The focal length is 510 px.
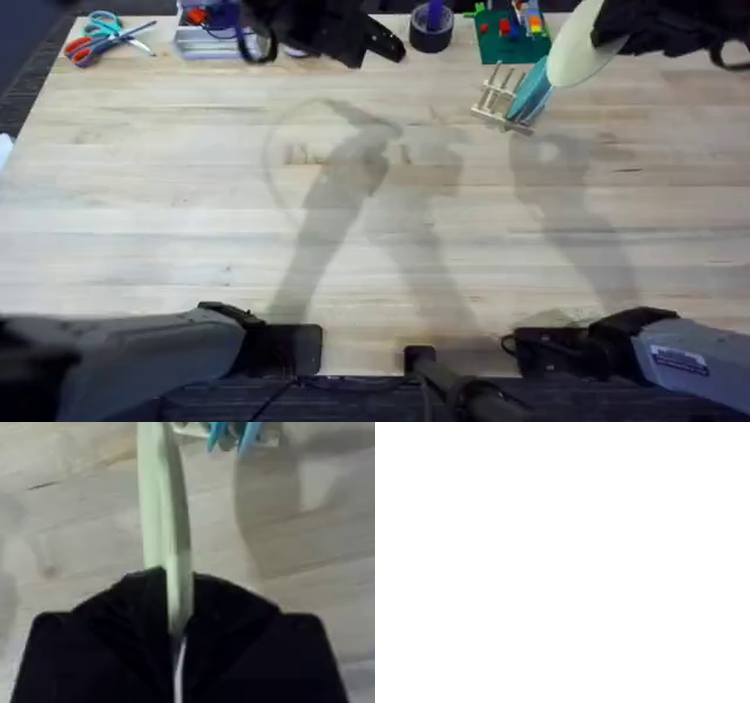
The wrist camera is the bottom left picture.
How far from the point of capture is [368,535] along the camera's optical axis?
0.448m

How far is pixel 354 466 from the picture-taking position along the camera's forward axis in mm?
446

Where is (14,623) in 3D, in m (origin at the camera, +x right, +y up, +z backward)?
(-0.173, -0.061, -0.512)

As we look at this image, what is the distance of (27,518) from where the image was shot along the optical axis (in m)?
0.500

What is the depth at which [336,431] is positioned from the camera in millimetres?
446

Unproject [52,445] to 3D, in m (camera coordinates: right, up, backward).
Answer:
(-0.131, 0.114, -0.490)

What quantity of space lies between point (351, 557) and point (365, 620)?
5.6cm

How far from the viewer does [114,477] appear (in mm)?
482

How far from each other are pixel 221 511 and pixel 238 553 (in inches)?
1.63

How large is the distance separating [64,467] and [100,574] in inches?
4.29

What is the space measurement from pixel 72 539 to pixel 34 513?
4.6 cm

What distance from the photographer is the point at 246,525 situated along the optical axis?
0.465 metres

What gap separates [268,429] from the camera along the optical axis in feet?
1.466

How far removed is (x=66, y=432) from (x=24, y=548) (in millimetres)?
122

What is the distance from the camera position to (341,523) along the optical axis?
45.1cm

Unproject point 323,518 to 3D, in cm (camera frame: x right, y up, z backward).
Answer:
(11.9, 3.9, -45.3)

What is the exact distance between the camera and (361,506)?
44.7 centimetres

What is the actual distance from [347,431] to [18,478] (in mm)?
310
